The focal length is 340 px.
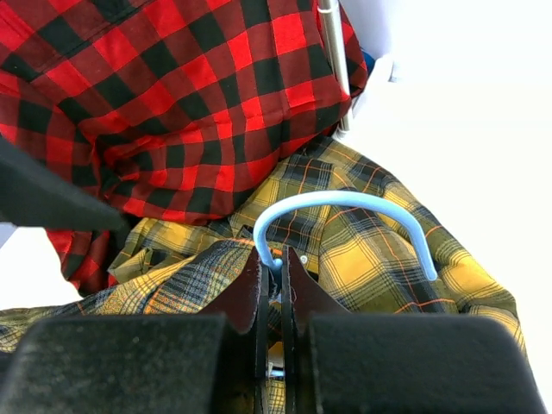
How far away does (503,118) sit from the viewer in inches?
21.53

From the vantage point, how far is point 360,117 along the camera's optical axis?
1.933 feet

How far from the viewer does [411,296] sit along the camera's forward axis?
0.333 m

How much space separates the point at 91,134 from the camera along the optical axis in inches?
20.41

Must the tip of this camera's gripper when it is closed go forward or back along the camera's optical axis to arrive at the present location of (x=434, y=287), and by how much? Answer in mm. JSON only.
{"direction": "forward", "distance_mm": 200}

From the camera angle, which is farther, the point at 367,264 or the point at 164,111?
the point at 164,111

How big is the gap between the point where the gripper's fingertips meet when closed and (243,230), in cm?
34.6

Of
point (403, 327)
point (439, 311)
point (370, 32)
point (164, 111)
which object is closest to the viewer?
point (403, 327)

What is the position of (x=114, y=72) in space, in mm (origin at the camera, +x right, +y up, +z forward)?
(-221, 185, 448)

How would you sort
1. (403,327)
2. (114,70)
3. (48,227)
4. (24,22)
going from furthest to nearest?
(114,70) → (24,22) → (48,227) → (403,327)

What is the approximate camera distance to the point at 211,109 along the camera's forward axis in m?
0.515

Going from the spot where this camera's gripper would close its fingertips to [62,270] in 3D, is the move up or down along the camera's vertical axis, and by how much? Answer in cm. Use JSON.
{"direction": "down", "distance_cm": 6.9}

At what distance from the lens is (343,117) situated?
1.726 feet

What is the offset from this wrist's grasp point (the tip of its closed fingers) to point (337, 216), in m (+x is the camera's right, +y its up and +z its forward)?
(0.073, 0.012, 0.264)

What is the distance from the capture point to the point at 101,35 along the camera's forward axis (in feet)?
1.370

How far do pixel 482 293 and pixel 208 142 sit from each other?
1.422 feet

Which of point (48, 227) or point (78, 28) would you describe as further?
point (78, 28)

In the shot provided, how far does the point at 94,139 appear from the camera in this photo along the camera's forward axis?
0.529 metres

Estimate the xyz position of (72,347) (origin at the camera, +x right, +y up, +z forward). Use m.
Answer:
(-0.020, -0.013, 0.032)

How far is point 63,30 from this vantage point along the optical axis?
401mm

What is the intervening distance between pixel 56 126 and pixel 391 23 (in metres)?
0.544

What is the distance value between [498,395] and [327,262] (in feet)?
1.177

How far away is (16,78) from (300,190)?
0.389 meters

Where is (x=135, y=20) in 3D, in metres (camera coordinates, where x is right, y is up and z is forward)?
(-0.180, 0.239, 0.419)

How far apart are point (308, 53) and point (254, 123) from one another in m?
0.114

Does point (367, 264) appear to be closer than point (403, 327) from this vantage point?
No

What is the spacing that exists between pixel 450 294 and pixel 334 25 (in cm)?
33.3
